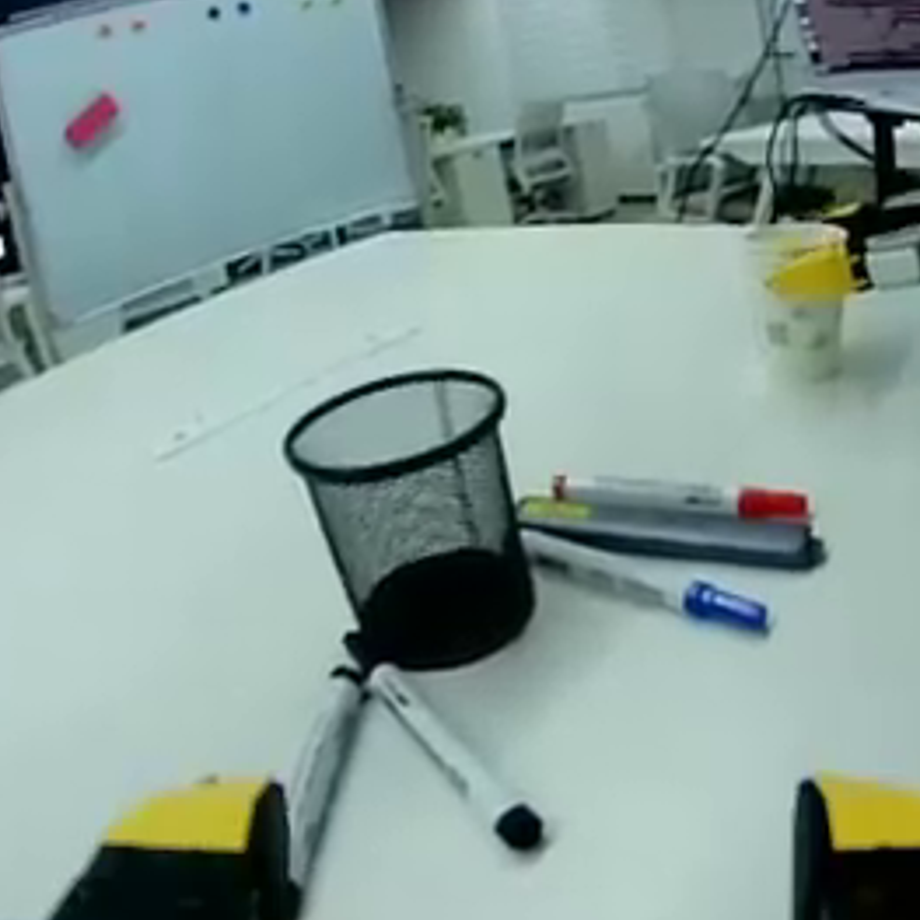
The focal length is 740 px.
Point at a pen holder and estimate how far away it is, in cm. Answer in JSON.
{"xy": [400, 463], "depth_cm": 24.6}
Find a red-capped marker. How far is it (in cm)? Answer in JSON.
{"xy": [610, 491], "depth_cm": 36.9}
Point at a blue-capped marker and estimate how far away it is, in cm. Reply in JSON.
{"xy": [557, 557], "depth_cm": 33.2}
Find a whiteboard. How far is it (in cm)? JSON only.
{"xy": [253, 131], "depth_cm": 134.0}
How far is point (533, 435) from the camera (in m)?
0.47
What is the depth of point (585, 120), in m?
4.82
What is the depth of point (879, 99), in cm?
73.4
